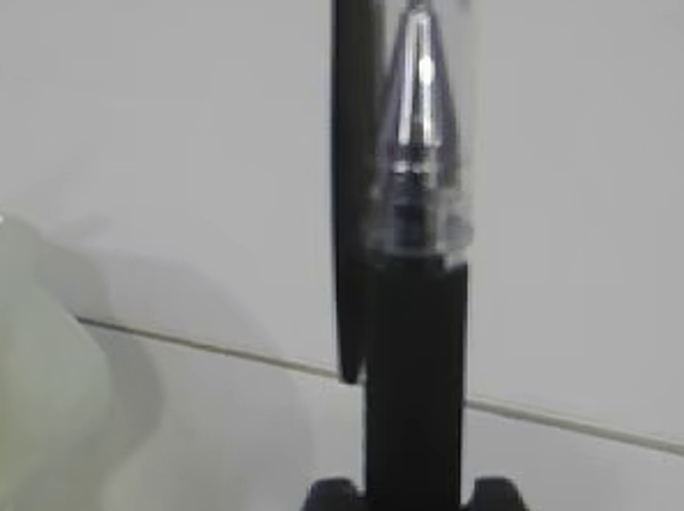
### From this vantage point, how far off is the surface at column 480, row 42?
454 mm

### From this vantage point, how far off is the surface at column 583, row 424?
315 mm

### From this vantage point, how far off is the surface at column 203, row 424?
342 mm

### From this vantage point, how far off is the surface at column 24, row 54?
507 mm

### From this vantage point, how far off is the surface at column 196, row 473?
330 mm

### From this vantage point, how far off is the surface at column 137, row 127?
453 mm

